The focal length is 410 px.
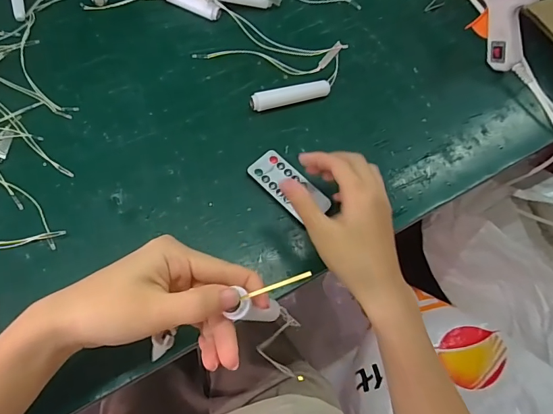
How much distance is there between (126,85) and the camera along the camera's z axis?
43.3 centimetres

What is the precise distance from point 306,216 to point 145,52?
0.287m

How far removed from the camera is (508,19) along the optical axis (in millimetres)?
485

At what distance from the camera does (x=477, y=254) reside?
668 mm

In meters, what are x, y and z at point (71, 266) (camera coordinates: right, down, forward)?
(-0.181, 0.052, 0.343)

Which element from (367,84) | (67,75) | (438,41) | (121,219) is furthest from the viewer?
(438,41)

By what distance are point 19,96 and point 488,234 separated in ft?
2.080

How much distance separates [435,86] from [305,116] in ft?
0.559

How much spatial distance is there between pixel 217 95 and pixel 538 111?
372 mm

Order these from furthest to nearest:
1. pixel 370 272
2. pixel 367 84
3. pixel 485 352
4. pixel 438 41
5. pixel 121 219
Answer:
pixel 485 352 > pixel 438 41 > pixel 367 84 > pixel 121 219 > pixel 370 272

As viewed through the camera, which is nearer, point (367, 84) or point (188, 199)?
point (188, 199)

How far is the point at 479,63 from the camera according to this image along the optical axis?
1.729 feet

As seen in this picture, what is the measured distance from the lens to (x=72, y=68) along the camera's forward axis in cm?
43.2

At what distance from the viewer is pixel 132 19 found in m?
0.473

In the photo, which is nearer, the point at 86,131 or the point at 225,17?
the point at 86,131

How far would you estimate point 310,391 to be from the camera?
1.894 feet

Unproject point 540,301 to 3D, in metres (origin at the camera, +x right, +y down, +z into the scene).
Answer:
(0.365, 0.130, 0.631)

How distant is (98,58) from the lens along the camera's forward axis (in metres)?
0.443

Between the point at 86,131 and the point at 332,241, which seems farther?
the point at 86,131

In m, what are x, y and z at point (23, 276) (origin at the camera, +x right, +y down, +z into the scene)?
(-0.220, 0.059, 0.333)

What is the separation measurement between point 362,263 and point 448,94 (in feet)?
0.929

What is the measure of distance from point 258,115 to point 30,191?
24.3cm

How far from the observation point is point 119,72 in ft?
1.441
